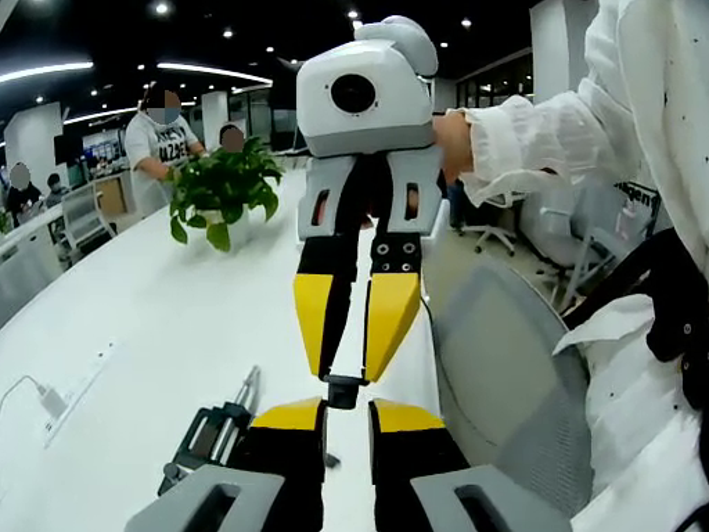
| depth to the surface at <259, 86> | 5.31 m. |
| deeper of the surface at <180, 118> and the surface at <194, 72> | The surface at <194, 72>. |
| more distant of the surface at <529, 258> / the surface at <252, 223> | The surface at <529, 258>. |
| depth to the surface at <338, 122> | 0.15 m. |
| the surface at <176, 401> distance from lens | 0.34 m. |
